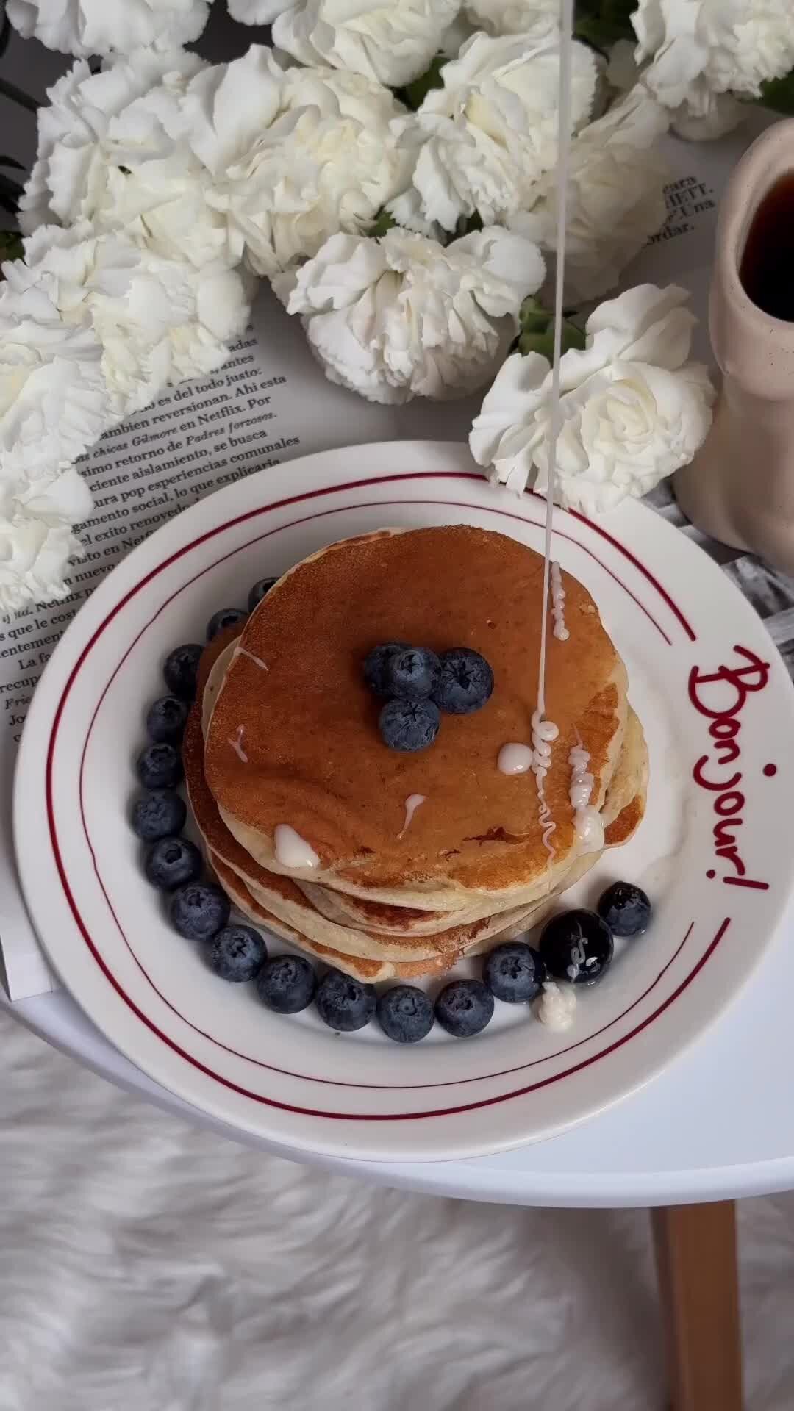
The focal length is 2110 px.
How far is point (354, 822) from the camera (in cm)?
56.6
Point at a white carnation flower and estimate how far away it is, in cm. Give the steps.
Pixel: (415, 311)
Endpoints: (304, 325), (539, 285)
Apparent size = √((539 - 304)² + (325 - 285)²) = 238 px
Actual size ≈ 7.1 cm
Depth = focal length × actual size / apparent size = 2110 × 7.1 / 238 = 62.9 cm
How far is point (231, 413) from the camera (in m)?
0.689
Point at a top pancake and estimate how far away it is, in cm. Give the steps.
Pixel: (459, 768)
Endpoints: (208, 771), (620, 666)
Apparent size = √((620 - 208)² + (771 - 666)²) = 425 px
Actual size ≈ 11.8 cm
Depth = focal length × actual size / apparent size = 2110 × 11.8 / 425 = 58.6 cm
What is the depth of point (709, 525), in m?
0.650
